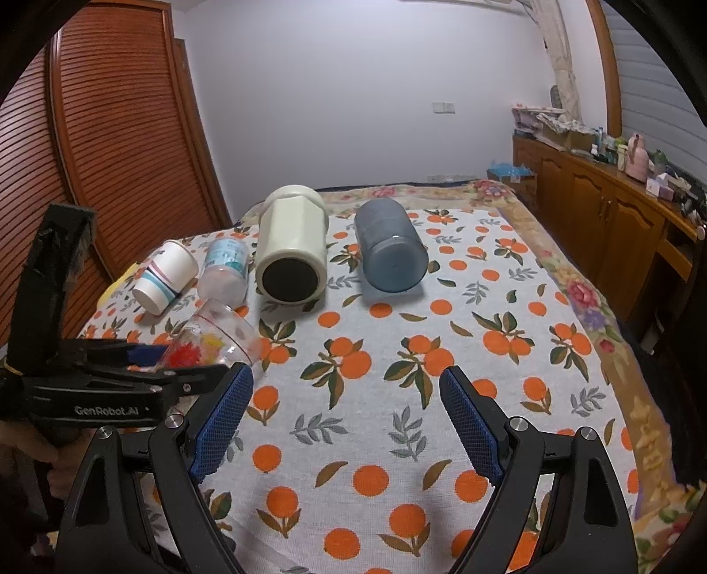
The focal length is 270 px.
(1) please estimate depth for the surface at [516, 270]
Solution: approximately 10.4 in
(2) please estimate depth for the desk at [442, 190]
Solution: approximately 48.9 in
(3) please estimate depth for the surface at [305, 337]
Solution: approximately 9.3 in
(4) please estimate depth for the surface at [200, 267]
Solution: approximately 14.9 in
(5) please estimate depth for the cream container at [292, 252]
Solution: approximately 9.0 in
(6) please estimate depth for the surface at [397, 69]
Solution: approximately 58.0 in
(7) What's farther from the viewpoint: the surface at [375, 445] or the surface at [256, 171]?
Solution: the surface at [256, 171]
